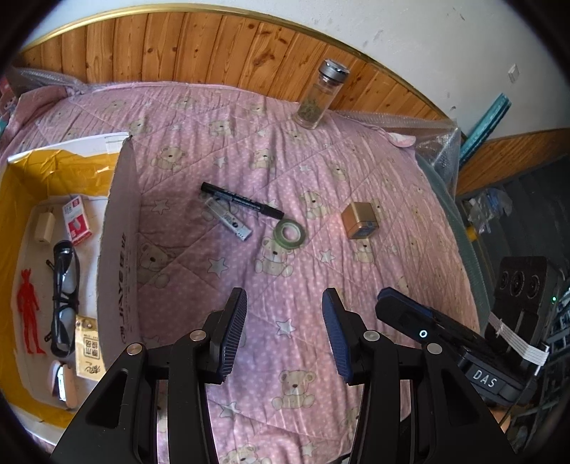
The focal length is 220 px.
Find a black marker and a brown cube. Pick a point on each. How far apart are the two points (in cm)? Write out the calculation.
Black marker: at (266, 210), depth ≈ 33.1 cm
Brown cube: at (359, 218), depth ≈ 35.4 cm
Offset across the image ≈ 15.4 cm
Depth offset = 35.4 − 33.1 = 2.3 cm
Straight-line distance = √(offset across the image² + depth offset²) = √(15.4² + 2.3²) = 15.6 cm
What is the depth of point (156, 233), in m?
0.26
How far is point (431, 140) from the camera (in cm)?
72.6
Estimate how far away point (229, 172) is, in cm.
35.1
